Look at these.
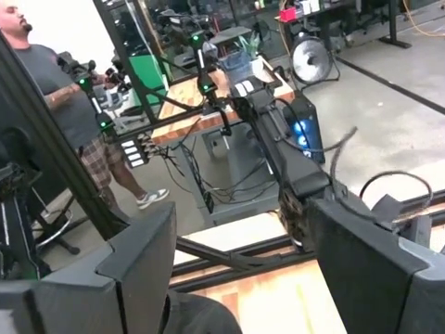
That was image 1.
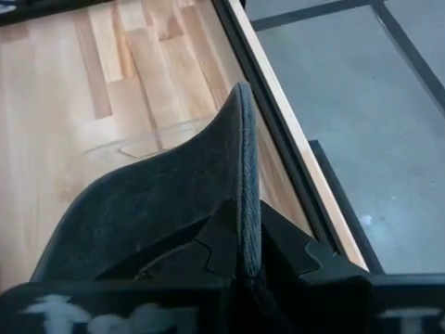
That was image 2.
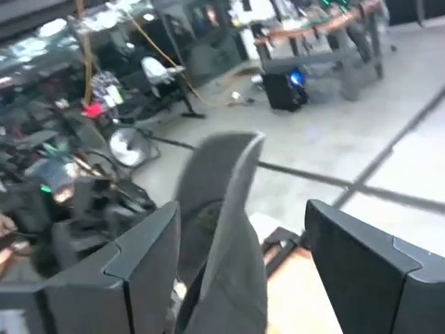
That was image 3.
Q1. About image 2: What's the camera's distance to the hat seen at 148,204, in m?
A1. Around 0.20 m

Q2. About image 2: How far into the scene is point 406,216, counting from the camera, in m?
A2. Around 1.22 m

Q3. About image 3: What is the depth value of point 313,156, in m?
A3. Around 2.63 m

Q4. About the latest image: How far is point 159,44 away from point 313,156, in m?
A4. Around 3.15 m

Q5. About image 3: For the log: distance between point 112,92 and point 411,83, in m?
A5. Around 3.43 m

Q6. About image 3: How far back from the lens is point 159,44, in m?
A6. Around 4.56 m

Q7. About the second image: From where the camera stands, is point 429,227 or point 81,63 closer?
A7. Point 81,63

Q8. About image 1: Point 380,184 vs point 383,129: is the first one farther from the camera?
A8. No

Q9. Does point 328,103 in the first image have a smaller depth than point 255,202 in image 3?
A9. No

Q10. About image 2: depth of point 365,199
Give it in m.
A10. Around 1.24 m

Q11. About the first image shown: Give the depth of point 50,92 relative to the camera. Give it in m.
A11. Around 1.67 m

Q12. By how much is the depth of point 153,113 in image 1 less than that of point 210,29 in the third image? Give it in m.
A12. 3.07 m

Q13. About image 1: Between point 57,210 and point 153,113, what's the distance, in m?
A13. Around 1.85 m

